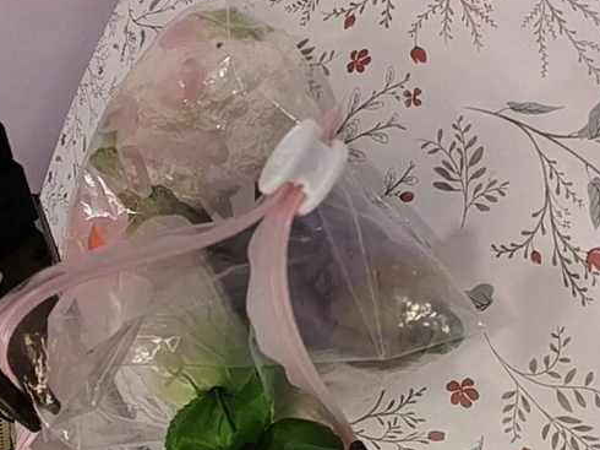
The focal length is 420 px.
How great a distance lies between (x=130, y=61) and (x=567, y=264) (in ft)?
1.46

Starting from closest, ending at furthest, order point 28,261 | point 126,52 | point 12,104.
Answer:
1. point 28,261
2. point 126,52
3. point 12,104

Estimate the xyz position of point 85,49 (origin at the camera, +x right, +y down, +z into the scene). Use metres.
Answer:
(-0.302, -0.251, 0.504)

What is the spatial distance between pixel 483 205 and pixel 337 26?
0.490 feet

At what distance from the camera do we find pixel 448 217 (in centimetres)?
20.4

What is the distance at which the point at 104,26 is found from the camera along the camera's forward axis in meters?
0.50

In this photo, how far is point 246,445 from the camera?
0.09 m

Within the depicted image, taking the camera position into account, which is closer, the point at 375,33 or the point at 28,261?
the point at 28,261

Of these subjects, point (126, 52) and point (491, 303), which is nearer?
point (491, 303)

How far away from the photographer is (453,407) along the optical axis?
192mm

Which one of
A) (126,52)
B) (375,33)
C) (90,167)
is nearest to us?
(90,167)

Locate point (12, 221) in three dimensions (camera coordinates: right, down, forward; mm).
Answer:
(-111, -3, 135)

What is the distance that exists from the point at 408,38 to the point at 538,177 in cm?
10.9

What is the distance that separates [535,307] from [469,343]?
38 millimetres

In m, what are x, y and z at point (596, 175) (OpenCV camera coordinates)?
(0.138, -0.024, 0.160)

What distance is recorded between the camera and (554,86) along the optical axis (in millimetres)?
173

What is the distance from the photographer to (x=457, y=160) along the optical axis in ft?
0.67

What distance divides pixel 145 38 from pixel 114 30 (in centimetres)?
9.7

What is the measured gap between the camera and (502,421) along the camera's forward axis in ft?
0.58

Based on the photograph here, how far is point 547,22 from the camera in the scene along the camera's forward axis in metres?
0.17

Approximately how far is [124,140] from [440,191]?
0.16 metres

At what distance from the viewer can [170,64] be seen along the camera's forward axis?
0.638 ft

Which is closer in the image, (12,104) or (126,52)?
(126,52)
